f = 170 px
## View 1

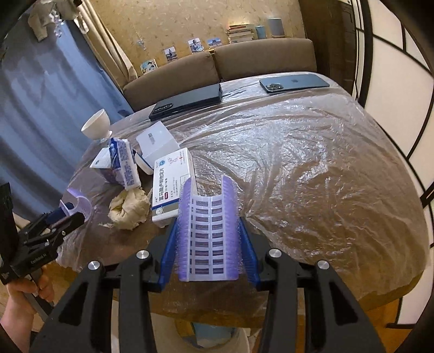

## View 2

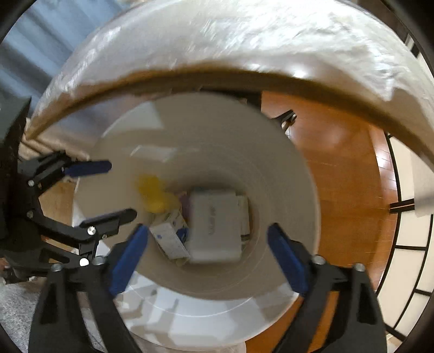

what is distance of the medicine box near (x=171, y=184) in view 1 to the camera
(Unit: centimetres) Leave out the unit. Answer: 17.3
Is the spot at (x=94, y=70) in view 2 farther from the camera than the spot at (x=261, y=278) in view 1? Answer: yes
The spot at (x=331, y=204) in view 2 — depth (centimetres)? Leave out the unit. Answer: 66.1
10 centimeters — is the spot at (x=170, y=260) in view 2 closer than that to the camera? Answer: no
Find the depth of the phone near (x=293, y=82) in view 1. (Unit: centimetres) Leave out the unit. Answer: 24.5
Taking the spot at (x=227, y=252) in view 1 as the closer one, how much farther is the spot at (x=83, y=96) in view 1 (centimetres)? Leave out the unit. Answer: 73.0
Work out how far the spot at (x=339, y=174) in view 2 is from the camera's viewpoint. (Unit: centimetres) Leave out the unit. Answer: 68.1
